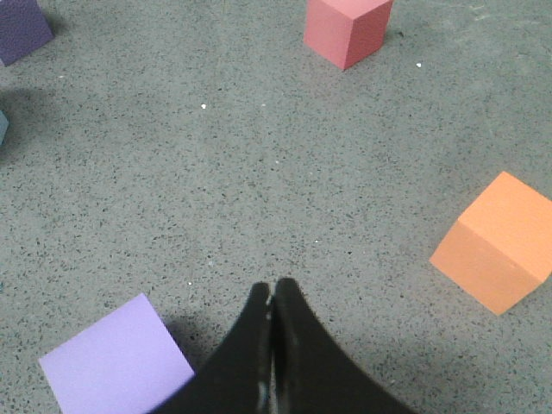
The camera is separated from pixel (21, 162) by 15 inches.
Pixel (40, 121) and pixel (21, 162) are 2 inches apart.
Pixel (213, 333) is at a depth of 11 inches.
